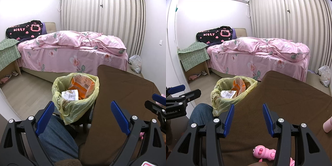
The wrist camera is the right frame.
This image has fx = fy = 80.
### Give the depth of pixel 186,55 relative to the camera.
Approximately 44.8in.

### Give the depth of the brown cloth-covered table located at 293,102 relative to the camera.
Approximately 12.0in.

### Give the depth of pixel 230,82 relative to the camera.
Approximately 19.6in.

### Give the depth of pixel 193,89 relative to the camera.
Approximately 51.3in.

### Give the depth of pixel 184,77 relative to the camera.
Approximately 39.8in.

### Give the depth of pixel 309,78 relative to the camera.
Approximately 55.7in.

